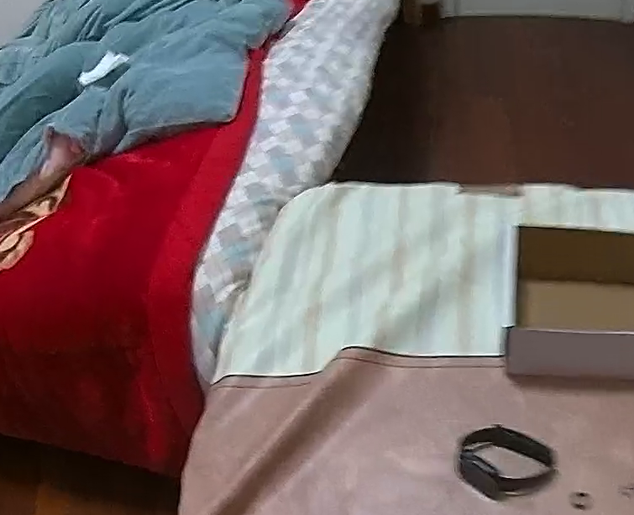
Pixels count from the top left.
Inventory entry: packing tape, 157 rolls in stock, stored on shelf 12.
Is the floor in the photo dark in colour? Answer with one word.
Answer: Yes
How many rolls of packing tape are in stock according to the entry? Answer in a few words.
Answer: 157 rolls
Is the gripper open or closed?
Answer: can't tell, no gripper in view
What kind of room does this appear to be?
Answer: a bedroom
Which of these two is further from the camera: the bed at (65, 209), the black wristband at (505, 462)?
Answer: the bed
